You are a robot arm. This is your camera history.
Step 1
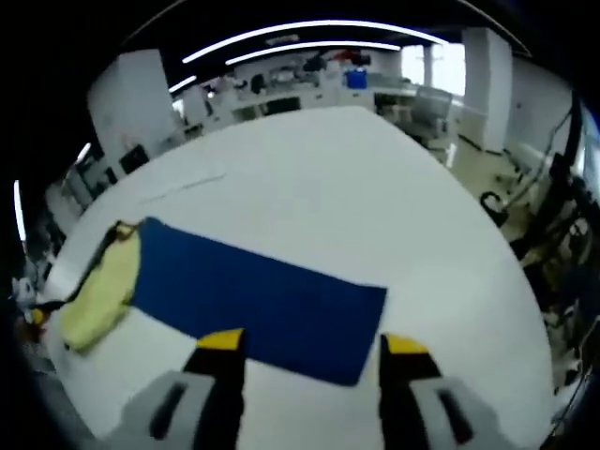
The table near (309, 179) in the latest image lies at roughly 30.8 cm from the camera.
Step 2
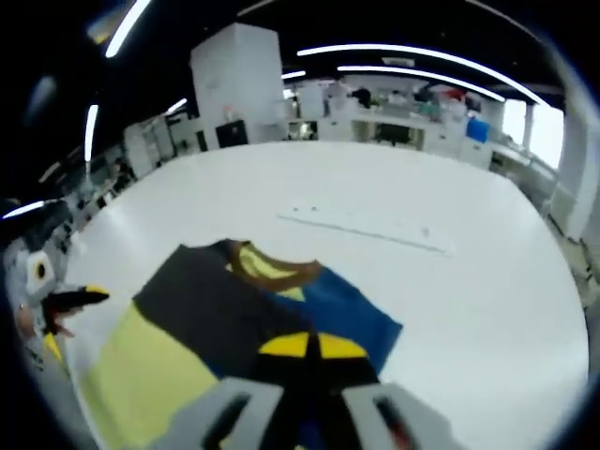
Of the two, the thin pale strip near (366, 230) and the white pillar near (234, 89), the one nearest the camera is the thin pale strip.
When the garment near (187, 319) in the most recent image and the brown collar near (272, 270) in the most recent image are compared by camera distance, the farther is the brown collar.
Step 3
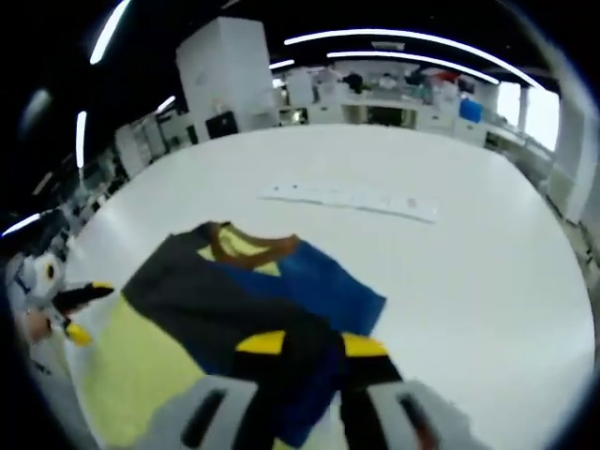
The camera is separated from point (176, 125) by 362.2 cm.
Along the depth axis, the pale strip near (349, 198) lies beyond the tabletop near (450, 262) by 11.6 cm.
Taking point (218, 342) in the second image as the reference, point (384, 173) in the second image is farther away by 30.5 cm.
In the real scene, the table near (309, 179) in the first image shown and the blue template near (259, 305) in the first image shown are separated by 21.6 cm, point to point.
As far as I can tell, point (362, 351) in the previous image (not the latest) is 8.5 cm from the camera.
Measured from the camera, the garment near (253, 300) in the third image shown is 18.4 cm away.
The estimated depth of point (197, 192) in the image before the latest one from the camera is 52.3 cm.
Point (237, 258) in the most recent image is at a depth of 22.9 cm.
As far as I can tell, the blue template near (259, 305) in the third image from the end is 17.2 cm from the camera.
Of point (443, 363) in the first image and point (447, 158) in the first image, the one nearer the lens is point (443, 363) in the first image.
